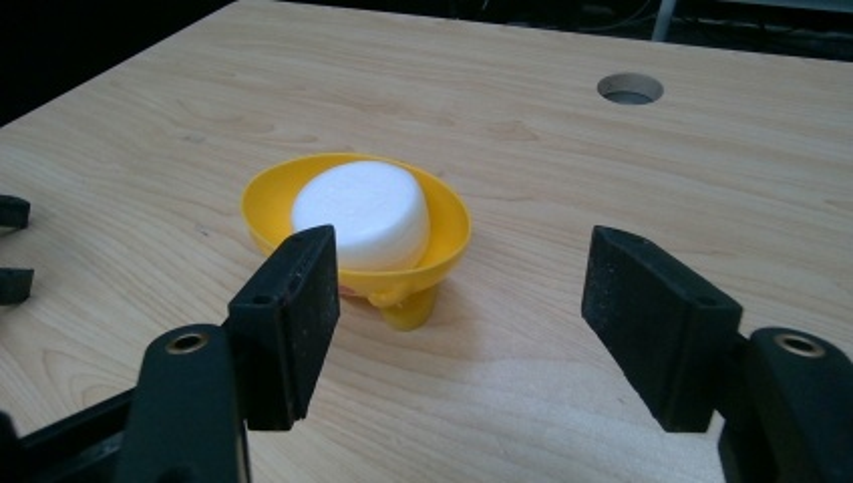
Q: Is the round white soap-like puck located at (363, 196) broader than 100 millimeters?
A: no
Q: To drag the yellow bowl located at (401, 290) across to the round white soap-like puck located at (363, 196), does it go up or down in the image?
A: up
